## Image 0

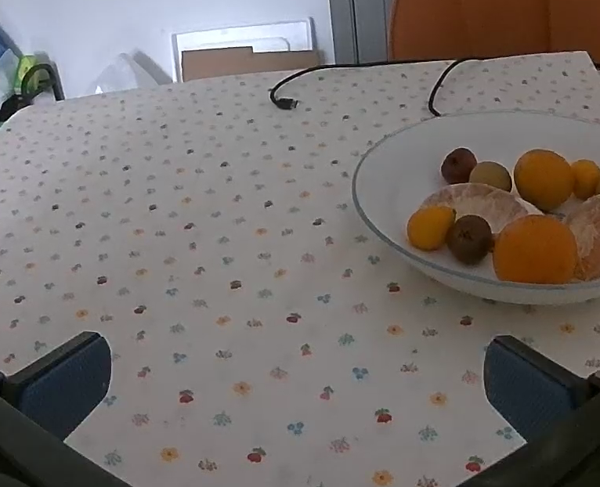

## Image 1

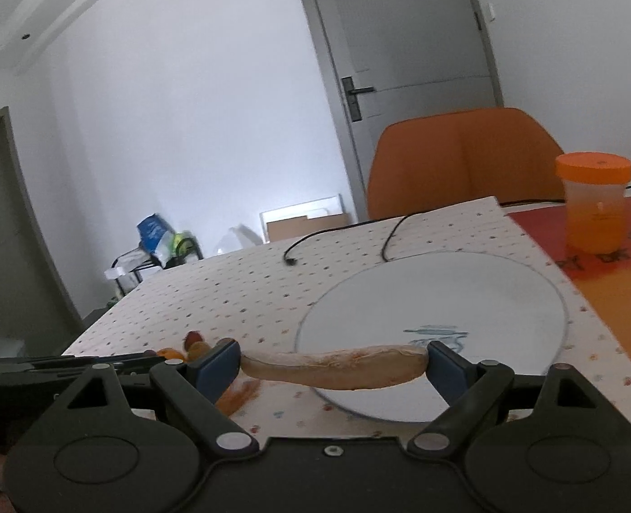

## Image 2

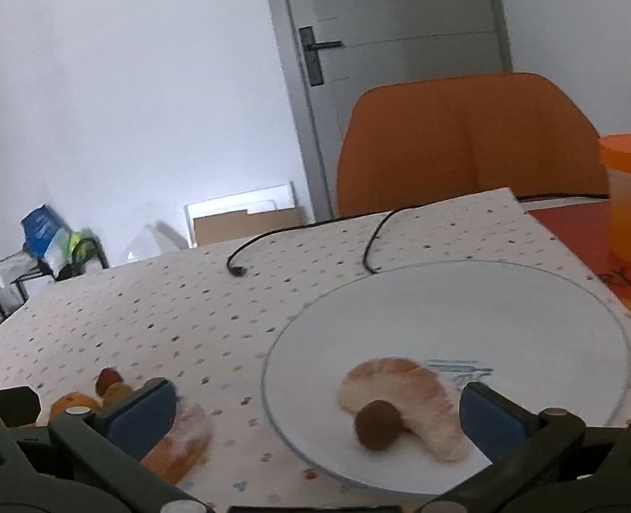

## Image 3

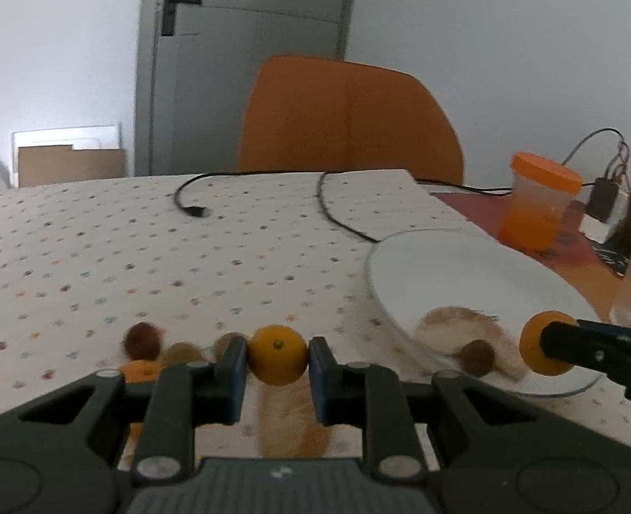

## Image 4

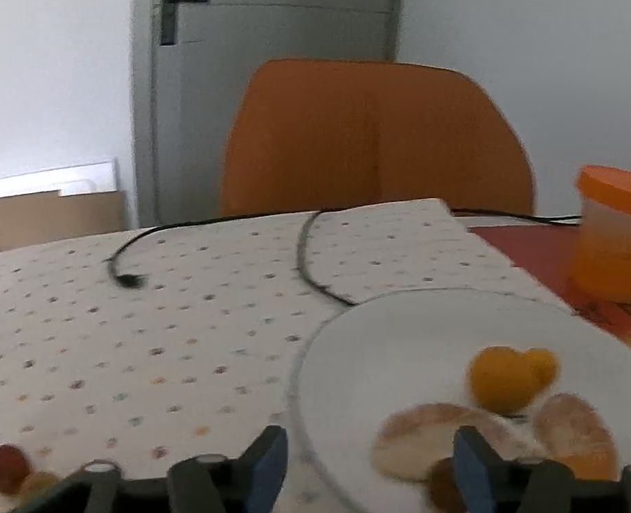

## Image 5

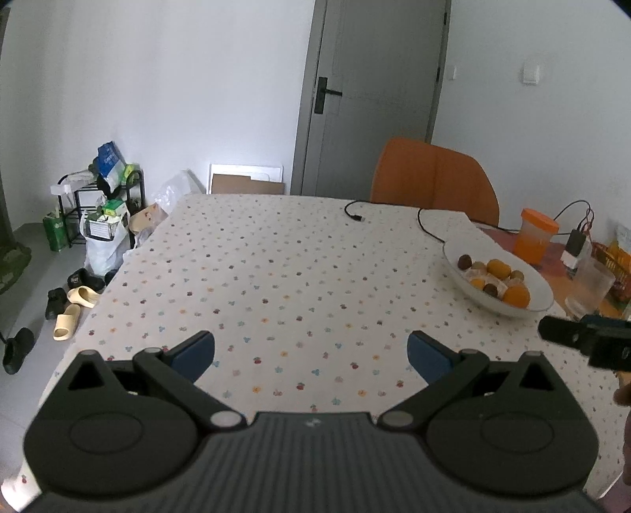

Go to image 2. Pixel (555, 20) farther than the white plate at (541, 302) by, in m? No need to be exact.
approximately 0.82m
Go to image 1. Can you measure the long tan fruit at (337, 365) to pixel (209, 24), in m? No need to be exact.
approximately 1.98m
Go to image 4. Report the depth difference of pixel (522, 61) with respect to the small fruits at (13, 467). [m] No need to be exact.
approximately 0.91m
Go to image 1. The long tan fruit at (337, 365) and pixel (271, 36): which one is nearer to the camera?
the long tan fruit at (337, 365)
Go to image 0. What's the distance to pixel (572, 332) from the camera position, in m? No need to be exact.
approximately 0.27m
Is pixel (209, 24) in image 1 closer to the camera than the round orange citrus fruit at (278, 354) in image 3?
no
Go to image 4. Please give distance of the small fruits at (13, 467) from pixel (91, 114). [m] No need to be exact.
approximately 1.51m
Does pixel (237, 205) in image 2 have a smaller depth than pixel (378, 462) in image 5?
no
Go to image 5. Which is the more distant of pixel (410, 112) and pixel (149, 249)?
pixel (410, 112)
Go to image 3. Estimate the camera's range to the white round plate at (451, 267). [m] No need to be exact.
approximately 0.36m
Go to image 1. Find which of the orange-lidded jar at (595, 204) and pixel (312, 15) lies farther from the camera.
pixel (312, 15)
